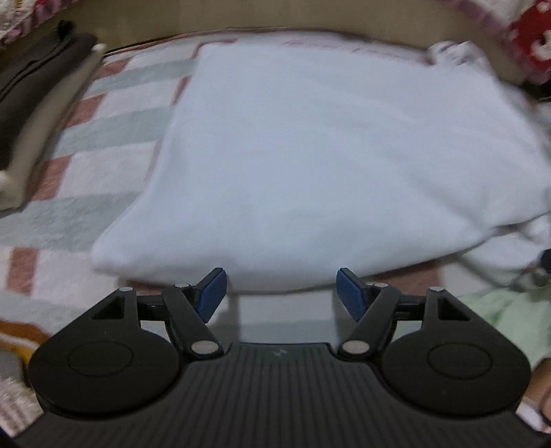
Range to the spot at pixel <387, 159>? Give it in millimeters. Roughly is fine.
218mm
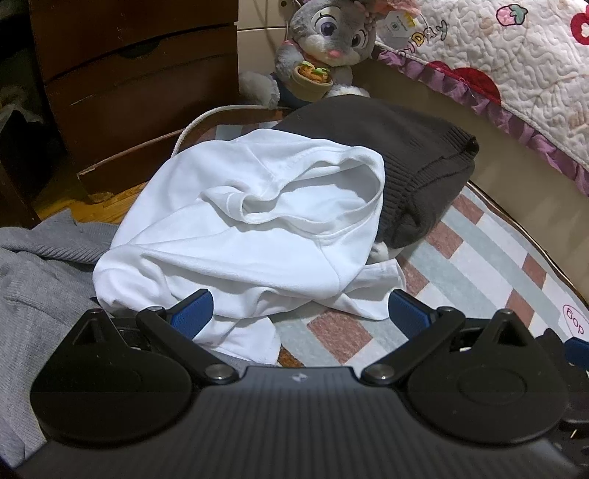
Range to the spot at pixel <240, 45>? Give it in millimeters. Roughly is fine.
613mm
